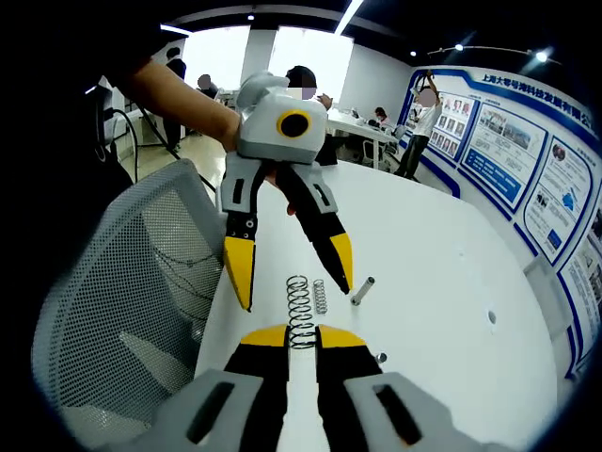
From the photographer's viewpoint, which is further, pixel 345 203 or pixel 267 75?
pixel 345 203

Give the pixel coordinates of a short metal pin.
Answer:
(362, 291)

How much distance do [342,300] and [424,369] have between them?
0.18 m

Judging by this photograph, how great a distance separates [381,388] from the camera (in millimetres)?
46

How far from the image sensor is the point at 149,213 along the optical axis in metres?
0.20

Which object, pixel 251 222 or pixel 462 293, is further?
pixel 462 293

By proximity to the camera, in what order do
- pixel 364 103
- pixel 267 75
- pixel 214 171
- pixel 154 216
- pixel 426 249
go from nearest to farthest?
pixel 267 75, pixel 154 216, pixel 426 249, pixel 214 171, pixel 364 103

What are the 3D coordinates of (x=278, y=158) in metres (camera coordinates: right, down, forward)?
(-0.024, -0.069, 0.175)

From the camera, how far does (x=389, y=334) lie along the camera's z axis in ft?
0.82

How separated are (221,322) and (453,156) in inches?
130.92

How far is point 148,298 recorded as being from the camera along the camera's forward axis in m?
0.19

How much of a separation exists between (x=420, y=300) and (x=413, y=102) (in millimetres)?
4712

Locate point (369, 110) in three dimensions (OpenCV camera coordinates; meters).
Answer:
(1.518, -2.866, 3.849)

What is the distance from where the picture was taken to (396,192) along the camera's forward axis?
649mm

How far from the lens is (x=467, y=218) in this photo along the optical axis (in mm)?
672

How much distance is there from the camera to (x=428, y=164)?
2867 millimetres

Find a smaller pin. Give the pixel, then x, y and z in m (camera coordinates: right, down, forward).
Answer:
(381, 358), at (0.082, 0.133, 0.169)

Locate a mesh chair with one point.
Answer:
(123, 283)

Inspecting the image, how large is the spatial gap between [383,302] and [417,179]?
3736 mm

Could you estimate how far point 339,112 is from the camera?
2.99 metres
